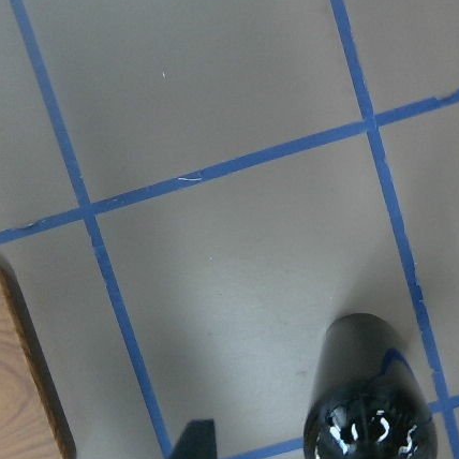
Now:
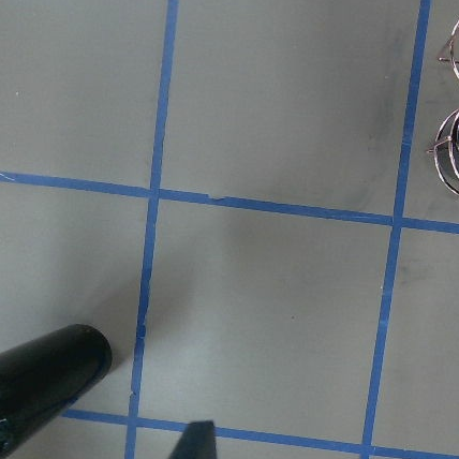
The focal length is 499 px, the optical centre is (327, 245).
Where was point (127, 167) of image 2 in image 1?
[326, 106]
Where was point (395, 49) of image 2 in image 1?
out of view
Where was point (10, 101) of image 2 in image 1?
[158, 88]
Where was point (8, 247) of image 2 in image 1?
[223, 261]
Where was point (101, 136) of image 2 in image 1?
[281, 82]
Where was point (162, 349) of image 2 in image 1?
[449, 305]
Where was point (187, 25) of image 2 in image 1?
out of view
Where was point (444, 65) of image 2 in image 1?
out of view
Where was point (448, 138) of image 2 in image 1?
out of view
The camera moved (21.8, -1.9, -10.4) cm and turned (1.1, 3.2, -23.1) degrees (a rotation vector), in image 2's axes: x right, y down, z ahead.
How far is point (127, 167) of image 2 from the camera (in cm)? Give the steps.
Match in image 1: (326, 106)
Lens distortion: small
Corrected for the turn = (326, 106) rotated by (-1.1, -3.2, 23.1) degrees = (351, 121)
Disparity in x = 351 - 127 = 224 px
Pixels from centre = 351 - 327 = 24 px
Depth = (focal length * move right - pixels from centre * move ahead) / disparity = (499 * 21.8 - 24 * (-10.4)) / 224 = (10878.2 - (-249.6)) / 224 = 11127.8 / 224 = 49.7 cm
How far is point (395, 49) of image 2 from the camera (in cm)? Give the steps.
Match in image 1: out of view, so can't triangulate
Depth ~ 48.4 cm
